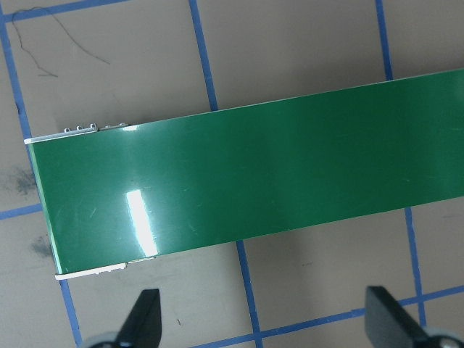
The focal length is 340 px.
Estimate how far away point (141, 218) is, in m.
0.379
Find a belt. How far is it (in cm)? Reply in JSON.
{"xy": [253, 188], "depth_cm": 38.5}
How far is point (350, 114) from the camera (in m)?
0.386
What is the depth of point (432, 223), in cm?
47.7
